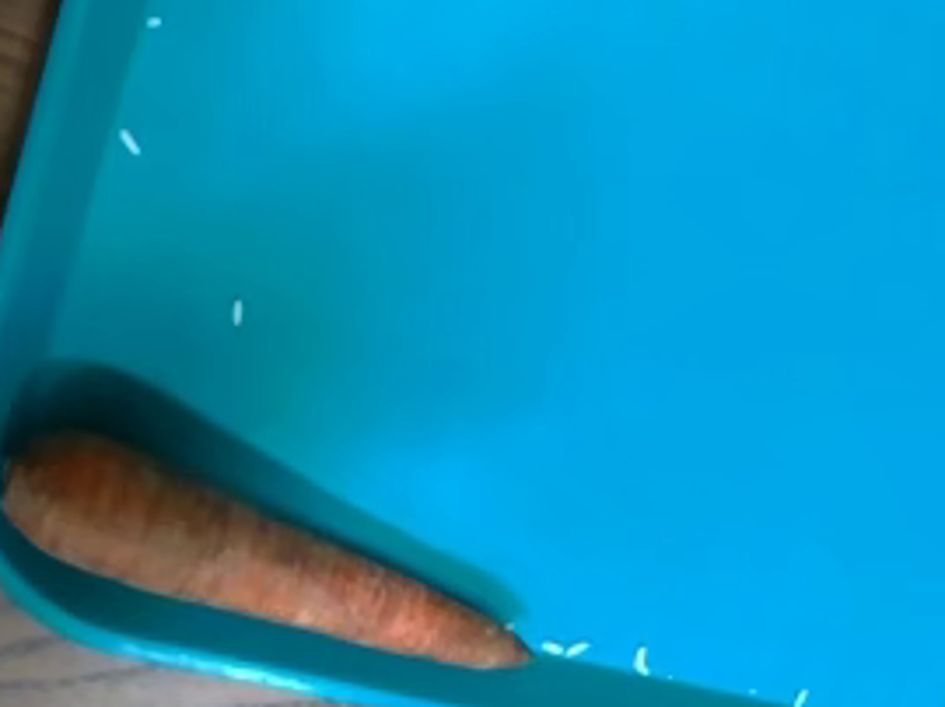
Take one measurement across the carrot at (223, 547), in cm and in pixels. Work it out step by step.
True span ≈ 12.5 cm
Edge pixels: (9, 476), (527, 648)
Span in the image = sqrt((527 - 9)^2 + (648 - 476)^2) = 546 px
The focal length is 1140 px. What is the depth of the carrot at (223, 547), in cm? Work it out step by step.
Depth = focal length * true span / span in the image = 1140 * 12.5 / 546 = 26.1 cm
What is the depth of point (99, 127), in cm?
22.9
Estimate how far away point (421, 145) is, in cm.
24.4
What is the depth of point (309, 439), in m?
0.259
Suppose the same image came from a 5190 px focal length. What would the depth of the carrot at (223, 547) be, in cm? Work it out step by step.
Depth = focal length * true span / span in the image = 5190 * 12.5 / 546 = 118.8 cm
